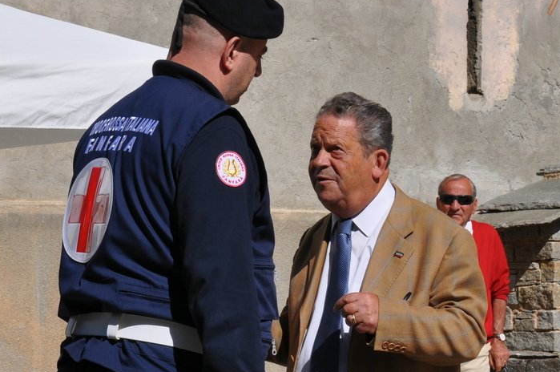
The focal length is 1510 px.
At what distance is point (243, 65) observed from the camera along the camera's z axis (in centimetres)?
378

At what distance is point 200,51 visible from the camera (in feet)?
12.3

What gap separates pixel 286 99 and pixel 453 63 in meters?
1.34

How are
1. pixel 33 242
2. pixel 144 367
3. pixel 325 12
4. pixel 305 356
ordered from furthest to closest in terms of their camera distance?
pixel 325 12 > pixel 33 242 > pixel 305 356 > pixel 144 367

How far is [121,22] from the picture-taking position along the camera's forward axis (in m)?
8.07

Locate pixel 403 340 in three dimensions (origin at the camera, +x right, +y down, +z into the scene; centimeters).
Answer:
(34, 42, 417)

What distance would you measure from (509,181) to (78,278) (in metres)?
6.47

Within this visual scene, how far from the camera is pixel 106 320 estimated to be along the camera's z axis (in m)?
3.53

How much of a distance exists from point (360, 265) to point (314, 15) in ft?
15.0

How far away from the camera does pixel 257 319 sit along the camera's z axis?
3451 mm

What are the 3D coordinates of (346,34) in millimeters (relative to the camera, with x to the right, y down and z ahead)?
(397, -907, 9008)

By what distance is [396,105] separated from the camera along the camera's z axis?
30.3ft

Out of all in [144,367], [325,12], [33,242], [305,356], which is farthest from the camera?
[325,12]

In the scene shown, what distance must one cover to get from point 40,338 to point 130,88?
76.0 inches

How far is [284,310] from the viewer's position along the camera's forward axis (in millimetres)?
4797

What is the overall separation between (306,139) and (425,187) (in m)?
0.94

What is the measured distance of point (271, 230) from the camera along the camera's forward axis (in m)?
3.74

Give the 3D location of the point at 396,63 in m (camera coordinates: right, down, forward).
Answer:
(0.71, -0.75, 9.23)

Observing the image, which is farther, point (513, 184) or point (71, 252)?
point (513, 184)

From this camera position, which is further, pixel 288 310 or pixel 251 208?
pixel 288 310

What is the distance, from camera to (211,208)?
3.45 m

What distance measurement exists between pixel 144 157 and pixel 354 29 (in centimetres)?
561

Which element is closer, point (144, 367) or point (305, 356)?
point (144, 367)
